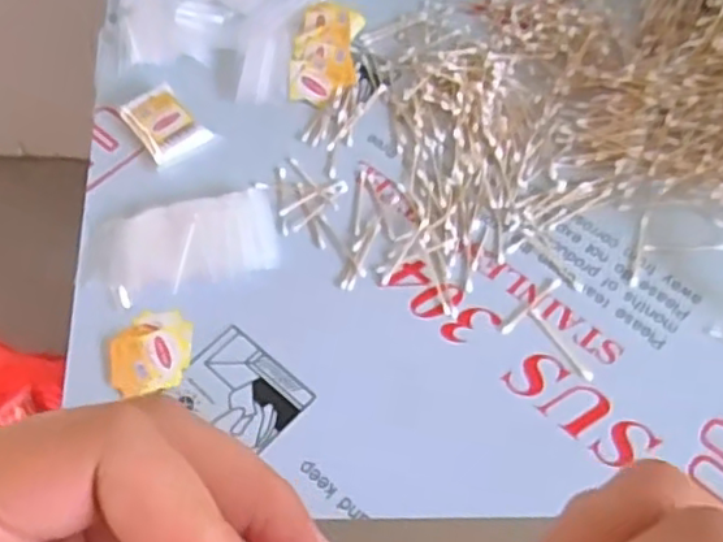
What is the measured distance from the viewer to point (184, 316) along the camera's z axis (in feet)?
2.141

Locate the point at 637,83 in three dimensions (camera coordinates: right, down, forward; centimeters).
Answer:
(25.4, -17.4, 82.1)

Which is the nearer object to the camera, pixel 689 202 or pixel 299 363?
pixel 299 363

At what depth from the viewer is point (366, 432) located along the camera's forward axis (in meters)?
0.625

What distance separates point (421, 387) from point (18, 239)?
833 mm

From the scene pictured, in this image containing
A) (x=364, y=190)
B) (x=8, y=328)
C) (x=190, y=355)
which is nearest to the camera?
(x=190, y=355)

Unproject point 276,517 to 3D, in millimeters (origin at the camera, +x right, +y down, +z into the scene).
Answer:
(-16, 46, 149)

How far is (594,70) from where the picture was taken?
0.832m

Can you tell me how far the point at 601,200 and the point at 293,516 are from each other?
654mm

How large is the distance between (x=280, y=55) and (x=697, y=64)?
39.8cm

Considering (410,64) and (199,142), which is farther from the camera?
(410,64)

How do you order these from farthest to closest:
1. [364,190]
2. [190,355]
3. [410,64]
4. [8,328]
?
1. [8,328]
2. [410,64]
3. [364,190]
4. [190,355]

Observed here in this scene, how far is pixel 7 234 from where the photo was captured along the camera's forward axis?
1.228 metres

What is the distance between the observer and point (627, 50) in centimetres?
85.8

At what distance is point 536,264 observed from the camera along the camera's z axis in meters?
0.718

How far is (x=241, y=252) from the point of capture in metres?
0.681

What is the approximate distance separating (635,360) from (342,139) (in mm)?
318

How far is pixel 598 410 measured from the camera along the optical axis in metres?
0.652

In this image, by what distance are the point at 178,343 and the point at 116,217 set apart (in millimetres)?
135

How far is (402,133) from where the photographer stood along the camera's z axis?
2.574 ft

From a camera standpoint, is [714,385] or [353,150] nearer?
[714,385]

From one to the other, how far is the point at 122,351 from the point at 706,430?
452 mm

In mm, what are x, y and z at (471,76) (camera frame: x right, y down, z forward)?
(99, -181, 798)
